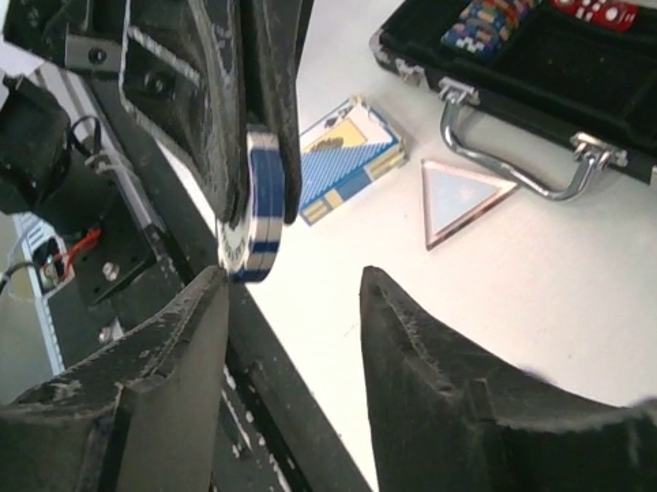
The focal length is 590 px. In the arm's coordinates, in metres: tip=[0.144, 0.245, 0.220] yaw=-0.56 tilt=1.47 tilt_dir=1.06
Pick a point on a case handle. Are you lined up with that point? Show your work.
Case handle: pixel (594, 151)
Where the gripper would land if it went straight down: (294, 276)
Gap right in the image ≈ 0.100 m
Gap up in the image ≈ 0.144 m
Image right, in the arm's axes = (cos(yaw), sin(yaw)) = (cos(-0.56), sin(-0.56)) = (0.847, -0.531)
Image up, in the arm's axes = (-sin(yaw), cos(yaw)) = (0.531, 0.847)
Move = gap right × image right + gap up × image up = 0.100 × (0.847, -0.531) + 0.144 × (0.531, 0.847) = (0.161, 0.069) m
Target = tip + move = (0.144, 0.245) + (0.161, 0.069) = (0.305, 0.314) m
Length of the move = √(0.161² + 0.069²) = 0.175 m
Lined up (within 0.02 m)? 0.175 ≥ 0.02, so no
